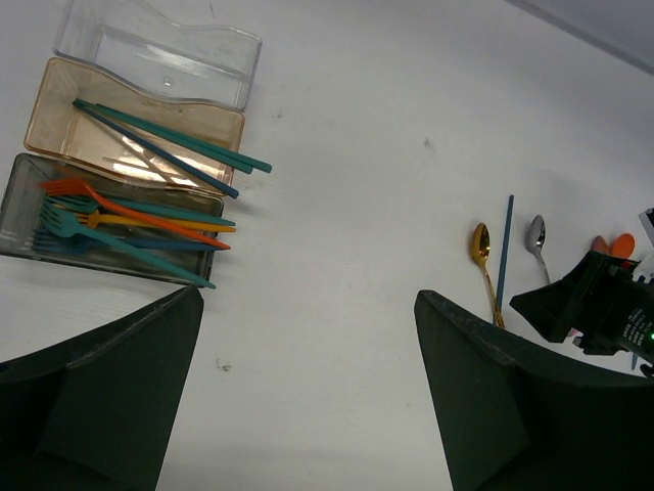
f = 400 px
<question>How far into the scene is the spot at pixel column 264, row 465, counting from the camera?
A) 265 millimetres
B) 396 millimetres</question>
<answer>B</answer>
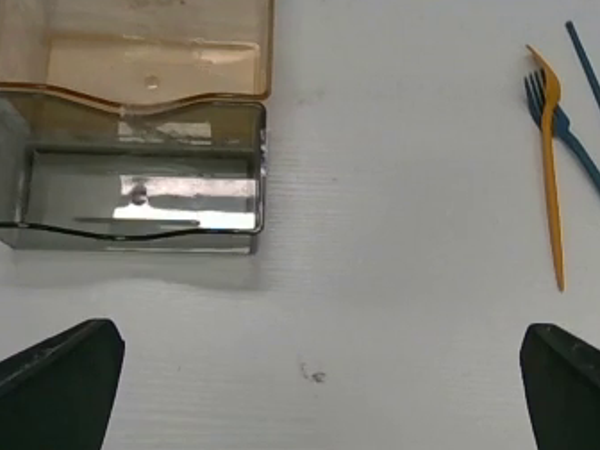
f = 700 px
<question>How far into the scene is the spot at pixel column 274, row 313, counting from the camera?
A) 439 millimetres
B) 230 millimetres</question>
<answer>A</answer>
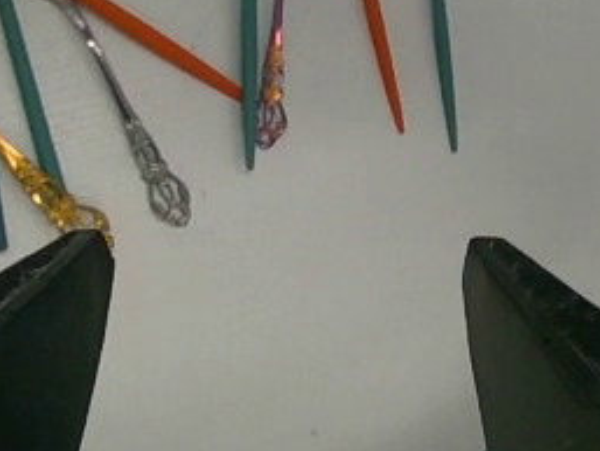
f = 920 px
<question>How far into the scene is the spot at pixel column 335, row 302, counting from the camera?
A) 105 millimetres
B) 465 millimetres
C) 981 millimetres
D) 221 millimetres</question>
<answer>B</answer>
